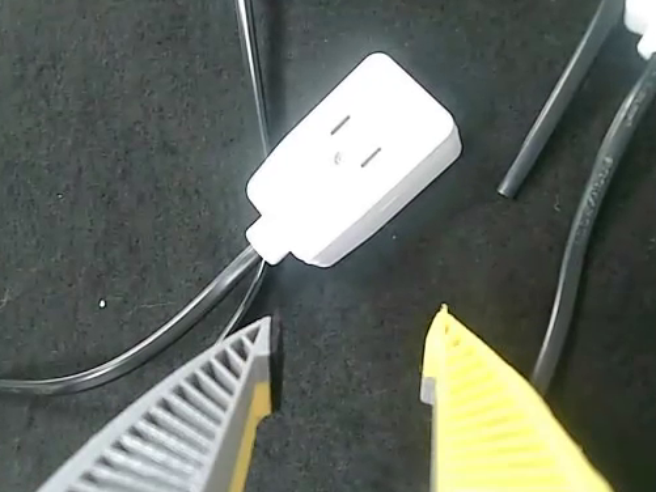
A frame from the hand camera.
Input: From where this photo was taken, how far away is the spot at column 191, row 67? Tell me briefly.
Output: I'd say 190 millimeters.
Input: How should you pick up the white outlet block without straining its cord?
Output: Grip the block's body, not its cord
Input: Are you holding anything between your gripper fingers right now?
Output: No, there is nothing between my gripper fingers.
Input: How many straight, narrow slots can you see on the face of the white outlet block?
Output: Two
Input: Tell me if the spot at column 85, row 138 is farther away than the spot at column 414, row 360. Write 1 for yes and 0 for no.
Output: 1
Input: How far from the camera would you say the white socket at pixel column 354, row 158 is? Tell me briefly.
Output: 142 millimeters.
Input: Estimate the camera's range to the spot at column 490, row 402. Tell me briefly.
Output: Depth: 102 millimeters.
